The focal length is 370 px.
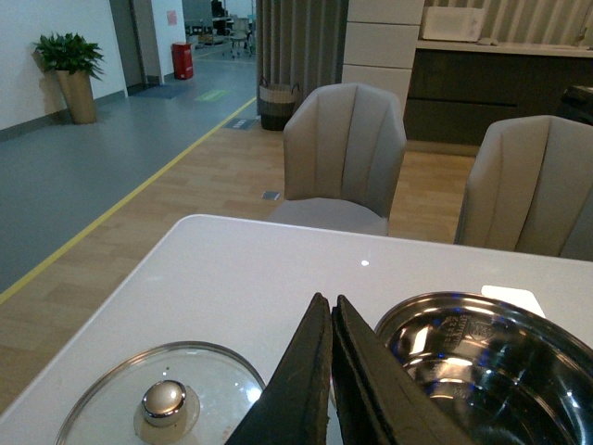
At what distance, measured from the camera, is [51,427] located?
42.7 cm

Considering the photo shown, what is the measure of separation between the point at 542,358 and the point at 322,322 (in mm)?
406

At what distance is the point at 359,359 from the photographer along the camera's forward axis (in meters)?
0.07

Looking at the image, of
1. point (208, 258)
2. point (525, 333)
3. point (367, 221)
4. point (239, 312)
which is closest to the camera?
point (525, 333)

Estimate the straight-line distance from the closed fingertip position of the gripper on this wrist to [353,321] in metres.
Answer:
0.01

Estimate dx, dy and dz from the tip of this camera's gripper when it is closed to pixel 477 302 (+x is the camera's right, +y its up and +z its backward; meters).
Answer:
(0.197, -0.063, -0.316)

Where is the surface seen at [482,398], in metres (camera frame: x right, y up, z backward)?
(0.207, -0.189, -0.408)

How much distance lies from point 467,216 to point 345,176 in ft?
1.60

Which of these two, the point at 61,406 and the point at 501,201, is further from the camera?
the point at 501,201

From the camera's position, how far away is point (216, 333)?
560mm

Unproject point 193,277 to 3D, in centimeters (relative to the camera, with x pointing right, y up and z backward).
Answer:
(-18.8, -9.0, -67.5)

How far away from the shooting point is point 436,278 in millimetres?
690

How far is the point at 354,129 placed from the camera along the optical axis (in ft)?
4.37

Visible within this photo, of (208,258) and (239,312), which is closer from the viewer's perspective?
(239,312)

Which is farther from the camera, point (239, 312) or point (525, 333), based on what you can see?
point (239, 312)

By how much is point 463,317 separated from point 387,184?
946mm

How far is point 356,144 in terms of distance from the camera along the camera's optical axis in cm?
134.9

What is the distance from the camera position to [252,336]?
55.5 cm

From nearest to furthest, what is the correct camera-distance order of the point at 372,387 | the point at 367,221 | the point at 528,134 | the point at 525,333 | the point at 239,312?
the point at 372,387 → the point at 525,333 → the point at 239,312 → the point at 528,134 → the point at 367,221

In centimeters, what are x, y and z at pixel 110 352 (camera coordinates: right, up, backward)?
(-26.4, -17.7, -52.2)

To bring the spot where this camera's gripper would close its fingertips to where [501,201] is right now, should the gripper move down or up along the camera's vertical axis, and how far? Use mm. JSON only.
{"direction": "up", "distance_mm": 102}

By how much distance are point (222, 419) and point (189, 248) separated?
0.39 m

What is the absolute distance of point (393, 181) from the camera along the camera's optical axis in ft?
4.29

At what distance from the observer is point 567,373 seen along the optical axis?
0.36 metres

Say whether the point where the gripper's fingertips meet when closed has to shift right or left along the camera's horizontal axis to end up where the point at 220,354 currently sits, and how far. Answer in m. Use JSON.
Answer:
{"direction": "left", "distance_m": 0.114}

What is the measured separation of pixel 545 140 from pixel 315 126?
715 millimetres

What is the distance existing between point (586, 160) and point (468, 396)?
2.937ft
